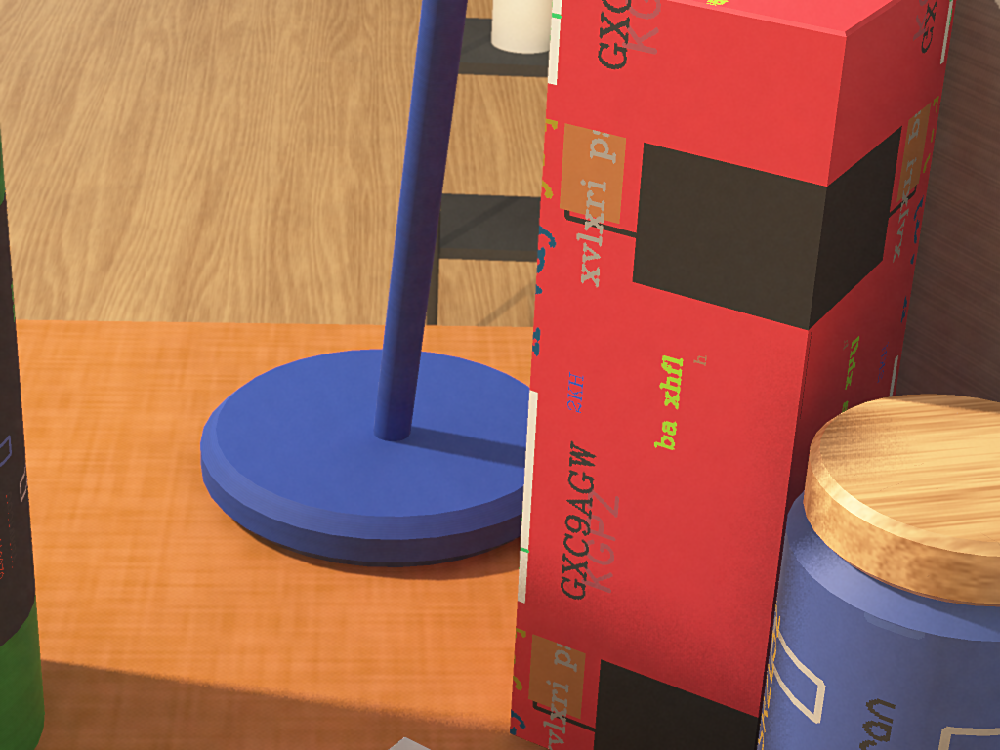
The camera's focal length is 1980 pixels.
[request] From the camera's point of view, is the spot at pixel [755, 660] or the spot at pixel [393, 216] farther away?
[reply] spot at pixel [393, 216]
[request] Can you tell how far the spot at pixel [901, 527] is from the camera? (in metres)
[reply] 0.392
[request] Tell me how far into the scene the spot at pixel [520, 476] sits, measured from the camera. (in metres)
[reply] 0.615
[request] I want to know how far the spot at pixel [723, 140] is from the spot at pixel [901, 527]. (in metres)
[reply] 0.094
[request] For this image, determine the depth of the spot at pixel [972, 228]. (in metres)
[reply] 0.480
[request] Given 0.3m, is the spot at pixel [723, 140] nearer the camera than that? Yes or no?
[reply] no
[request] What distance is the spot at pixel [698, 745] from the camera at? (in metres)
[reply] 0.496
